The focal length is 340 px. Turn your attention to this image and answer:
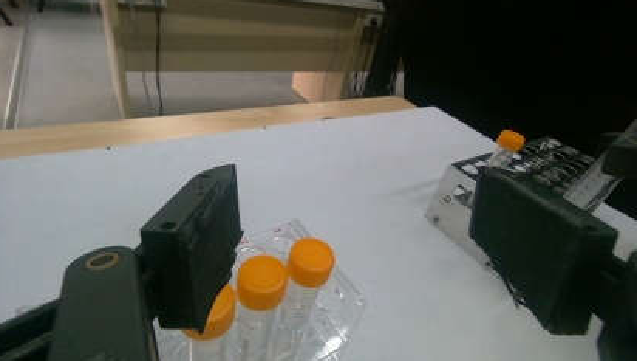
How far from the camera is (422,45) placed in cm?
148.4

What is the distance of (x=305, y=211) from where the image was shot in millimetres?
362

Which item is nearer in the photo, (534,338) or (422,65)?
(534,338)

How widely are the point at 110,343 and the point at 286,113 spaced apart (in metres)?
0.564

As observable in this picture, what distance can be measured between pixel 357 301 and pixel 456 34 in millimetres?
1387

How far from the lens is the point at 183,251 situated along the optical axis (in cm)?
6.7

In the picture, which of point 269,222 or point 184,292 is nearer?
point 184,292

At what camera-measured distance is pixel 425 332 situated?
27.0cm

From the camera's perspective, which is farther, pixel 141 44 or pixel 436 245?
pixel 141 44

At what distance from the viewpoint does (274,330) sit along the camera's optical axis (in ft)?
0.526

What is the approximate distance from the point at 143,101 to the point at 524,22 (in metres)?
1.589

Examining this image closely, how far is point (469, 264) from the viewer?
0.343 metres

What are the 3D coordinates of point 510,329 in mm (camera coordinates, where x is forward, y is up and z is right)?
(287, -129, 167)

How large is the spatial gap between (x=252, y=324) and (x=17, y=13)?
3852mm

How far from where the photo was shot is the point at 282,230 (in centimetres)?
23.1

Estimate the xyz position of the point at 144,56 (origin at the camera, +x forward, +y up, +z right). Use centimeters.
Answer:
(139.4, 51.4, -72.2)

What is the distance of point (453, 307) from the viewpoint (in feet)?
0.967

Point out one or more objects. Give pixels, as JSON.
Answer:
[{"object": "clear plastic rack", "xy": [337, 305]}]
